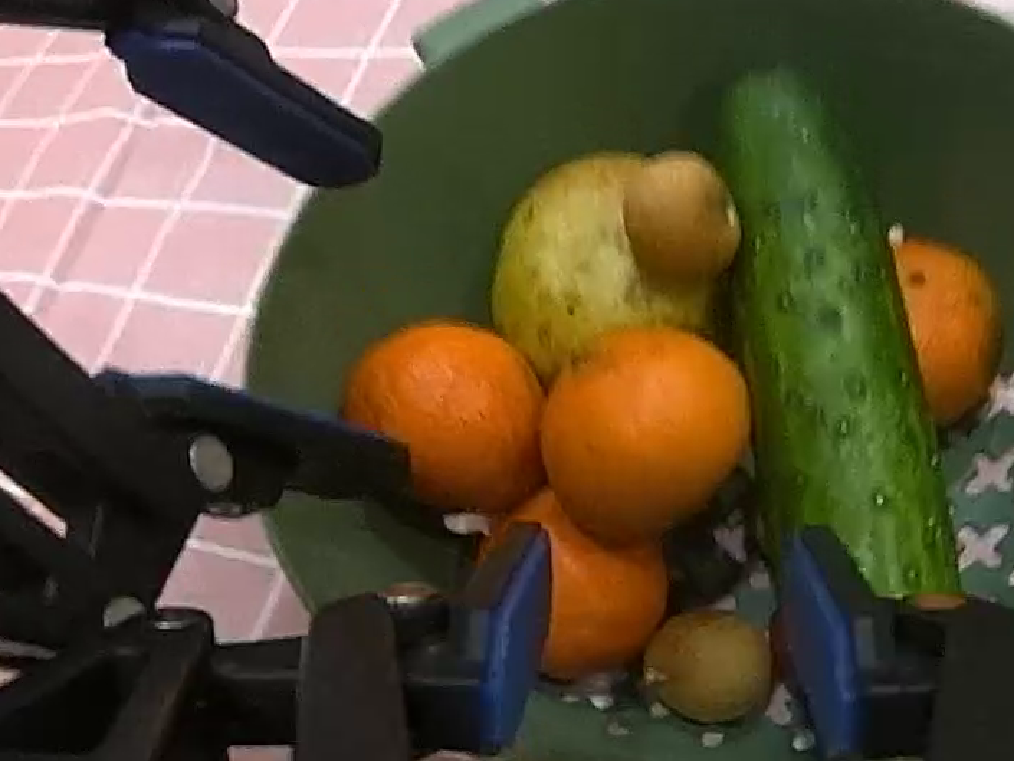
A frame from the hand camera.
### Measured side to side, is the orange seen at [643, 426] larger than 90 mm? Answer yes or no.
No

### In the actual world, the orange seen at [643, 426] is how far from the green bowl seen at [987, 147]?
~113 mm

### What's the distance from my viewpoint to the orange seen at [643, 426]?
~204 mm

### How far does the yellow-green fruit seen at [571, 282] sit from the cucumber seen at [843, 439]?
~73 mm

